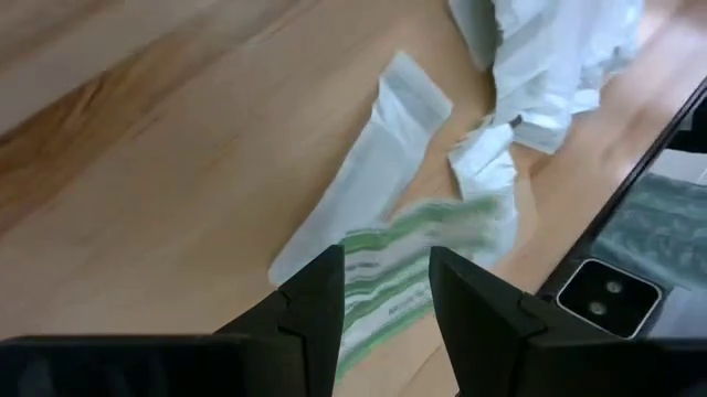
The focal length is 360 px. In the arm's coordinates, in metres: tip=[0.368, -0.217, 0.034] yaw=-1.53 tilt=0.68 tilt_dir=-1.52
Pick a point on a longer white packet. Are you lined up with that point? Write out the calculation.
Longer white packet: pixel (365, 175)
Where the gripper would land if lowered vertically: (351, 243)
Offset right in the image ≈ 0.005 m
Offset up in the image ≈ 0.024 m
Image right, in the arm's axes = (cos(yaw), sin(yaw)) = (cos(-1.53), sin(-1.53)) = (0.041, -0.999)
Image up, in the arm's axes = (-sin(yaw), cos(yaw)) = (0.999, 0.041)
Move = offset right * image right + offset up * image up = 0.005 * (0.041, -0.999) + 0.024 * (0.999, 0.041) = (0.024, -0.004) m
Target = tip + move = (0.368, -0.217) + (0.024, -0.004) = (0.392, -0.221) m
Length of the move = sqrt(0.024^2 + (-0.004)^2) = 0.024 m
Lined up (within 0.02 m)? 0.024 >= 0.02, so no
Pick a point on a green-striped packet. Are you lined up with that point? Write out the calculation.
Green-striped packet: pixel (399, 270)
Where the gripper would land if lowered vertically: (351, 243)
Offset right in the image ≈ 0.024 m
Offset up in the image ≈ -0.019 m
Image right, in the arm's axes = (cos(yaw), sin(yaw)) = (cos(-1.53), sin(-1.53)) = (0.041, -0.999)
Image up, in the arm's axes = (-sin(yaw), cos(yaw)) = (0.999, 0.041)
Move = offset right * image right + offset up * image up = 0.024 * (0.041, -0.999) + (-0.019) * (0.999, 0.041) = (-0.018, -0.025) m
Target = tip + move = (0.368, -0.217) + (-0.018, -0.025) = (0.350, -0.242) m
Length of the move = sqrt((-0.018)^2 + (-0.025)^2) = 0.031 m
Lined up (within 0.02 m)? 0.031 >= 0.02, so no
